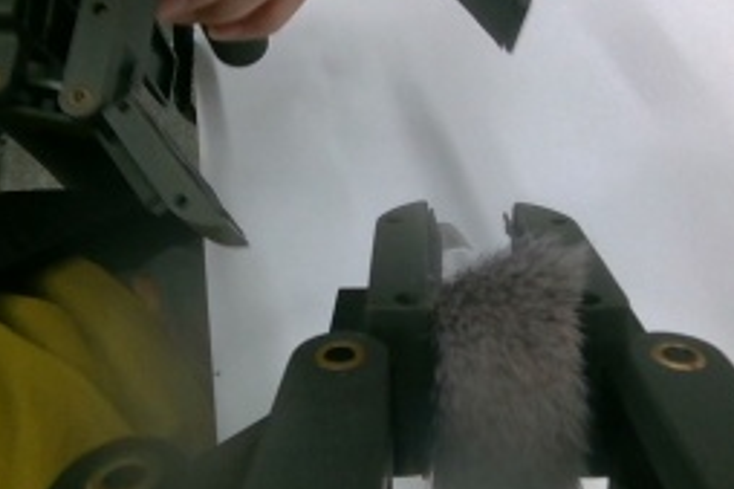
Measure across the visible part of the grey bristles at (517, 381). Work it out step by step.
Physical size ≈ 1.7 cm
Edge pixels: (437, 381), (585, 381)
Apparent size = 585 − 437 = 148 px
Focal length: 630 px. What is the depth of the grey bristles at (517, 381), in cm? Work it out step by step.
Distance from the camera = focal length × physical size ÷ apparent size = 630 × 1.7 ÷ 148 = 7.2 cm
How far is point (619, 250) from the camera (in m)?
0.235
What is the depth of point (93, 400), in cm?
31.8
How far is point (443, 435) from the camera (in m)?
0.074
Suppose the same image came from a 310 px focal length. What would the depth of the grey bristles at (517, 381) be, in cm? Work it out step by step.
Distance from the camera = focal length × physical size ÷ apparent size = 310 × 1.7 ÷ 148 = 3.6 cm
